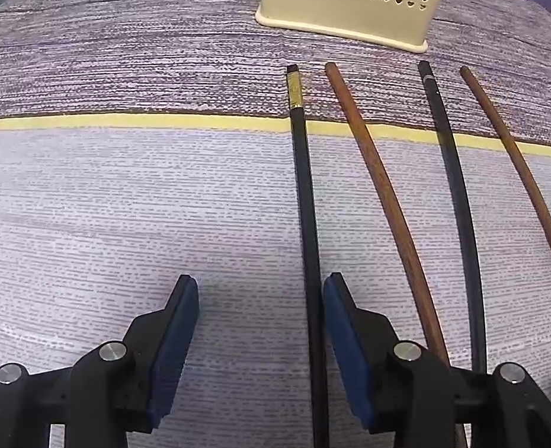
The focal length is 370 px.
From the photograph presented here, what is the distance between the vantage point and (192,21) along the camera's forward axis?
235 mm

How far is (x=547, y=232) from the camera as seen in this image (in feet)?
0.52

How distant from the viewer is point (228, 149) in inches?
6.64

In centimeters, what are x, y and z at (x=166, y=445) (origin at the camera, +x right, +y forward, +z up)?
(-3.4, 10.0, -7.4)

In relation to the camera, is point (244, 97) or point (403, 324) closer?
point (403, 324)

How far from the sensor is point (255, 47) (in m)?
0.22

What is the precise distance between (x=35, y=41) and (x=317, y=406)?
0.31 meters

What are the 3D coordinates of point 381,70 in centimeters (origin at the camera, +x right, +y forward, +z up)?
(7.1, 21.7, 9.9)

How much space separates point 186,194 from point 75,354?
3.19 inches

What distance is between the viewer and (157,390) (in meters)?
0.07

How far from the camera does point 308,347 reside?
0.12 meters

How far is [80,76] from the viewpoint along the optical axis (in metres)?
0.19

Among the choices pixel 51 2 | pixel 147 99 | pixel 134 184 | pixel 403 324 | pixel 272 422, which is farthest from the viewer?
pixel 51 2

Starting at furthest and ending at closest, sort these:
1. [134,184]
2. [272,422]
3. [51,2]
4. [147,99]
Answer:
[51,2] > [147,99] > [134,184] > [272,422]

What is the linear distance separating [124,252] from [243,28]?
0.599 feet

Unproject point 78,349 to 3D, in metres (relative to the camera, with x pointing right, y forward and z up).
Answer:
(-0.070, 0.113, -0.047)

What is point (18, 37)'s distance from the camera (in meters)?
0.22

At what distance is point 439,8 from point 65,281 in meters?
0.39

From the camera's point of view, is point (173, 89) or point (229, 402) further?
point (173, 89)

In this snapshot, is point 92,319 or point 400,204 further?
point 400,204

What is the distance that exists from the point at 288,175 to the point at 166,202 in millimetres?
55

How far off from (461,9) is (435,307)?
13.46 inches

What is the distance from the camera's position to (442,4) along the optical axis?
1.002ft
